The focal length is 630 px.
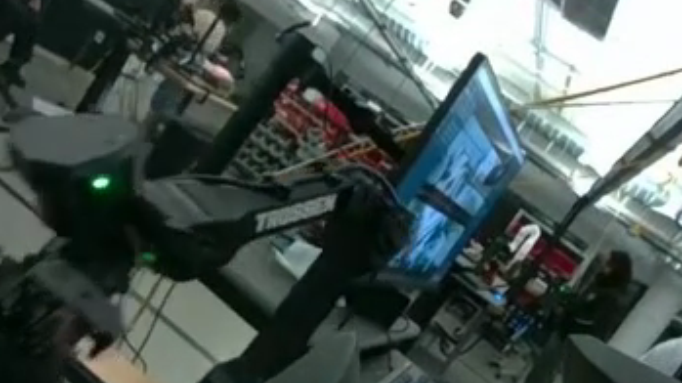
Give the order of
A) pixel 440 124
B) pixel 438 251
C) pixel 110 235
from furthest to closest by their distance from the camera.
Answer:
pixel 438 251
pixel 440 124
pixel 110 235

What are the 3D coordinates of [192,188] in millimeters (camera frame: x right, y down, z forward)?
(-114, -1, 508)

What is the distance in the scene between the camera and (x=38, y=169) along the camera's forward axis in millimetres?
390

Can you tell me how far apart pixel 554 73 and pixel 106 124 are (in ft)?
13.913

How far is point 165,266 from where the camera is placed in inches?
18.61

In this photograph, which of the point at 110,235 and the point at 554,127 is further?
the point at 554,127

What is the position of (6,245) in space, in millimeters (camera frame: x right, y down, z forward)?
(-1403, 235, 2805)

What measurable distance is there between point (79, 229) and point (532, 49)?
427.9 cm

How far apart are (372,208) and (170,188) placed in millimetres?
213

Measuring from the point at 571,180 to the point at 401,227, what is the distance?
12.975 feet

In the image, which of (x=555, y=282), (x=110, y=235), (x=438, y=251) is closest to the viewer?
(x=110, y=235)

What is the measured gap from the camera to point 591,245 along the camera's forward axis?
166.18 inches

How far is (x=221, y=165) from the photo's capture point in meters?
1.198

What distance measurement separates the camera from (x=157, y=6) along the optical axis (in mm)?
4353

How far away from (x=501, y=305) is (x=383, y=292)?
10.608 ft

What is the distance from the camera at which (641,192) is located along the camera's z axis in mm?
4161

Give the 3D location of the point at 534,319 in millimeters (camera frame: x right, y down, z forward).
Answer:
(1337, 883, 4206)

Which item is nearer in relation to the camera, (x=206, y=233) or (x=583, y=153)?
(x=206, y=233)

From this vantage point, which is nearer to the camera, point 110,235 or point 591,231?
point 110,235

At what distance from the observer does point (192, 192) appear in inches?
19.78

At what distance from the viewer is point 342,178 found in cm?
61.7

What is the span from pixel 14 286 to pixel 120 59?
4316 mm

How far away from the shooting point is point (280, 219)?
553 millimetres
